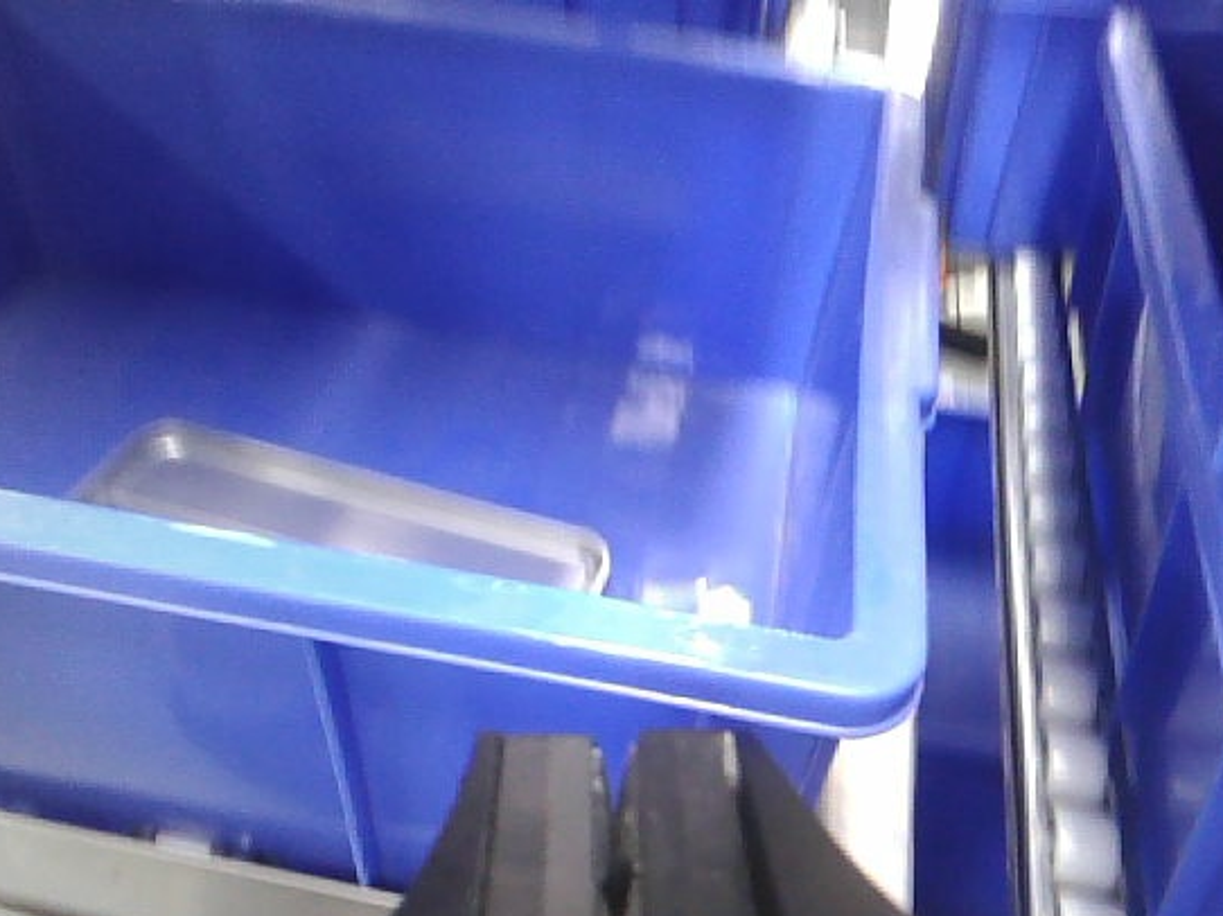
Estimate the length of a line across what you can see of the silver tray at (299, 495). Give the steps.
True size ≈ 24.0 cm
Opposite edges: (110, 456), (607, 559)
Size in pixels = √((607 - 110)² + (559 - 456)²) = 508 px
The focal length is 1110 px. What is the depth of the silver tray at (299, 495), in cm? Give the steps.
Depth = focal length × true size / size in pixels = 1110 × 24.0 / 508 = 52.4 cm
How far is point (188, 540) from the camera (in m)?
0.268
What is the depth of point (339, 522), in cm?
51.2
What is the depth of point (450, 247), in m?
0.584
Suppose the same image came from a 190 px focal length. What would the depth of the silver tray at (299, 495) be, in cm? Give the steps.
Depth = focal length × true size / size in pixels = 190 × 24.0 / 508 = 9.0 cm
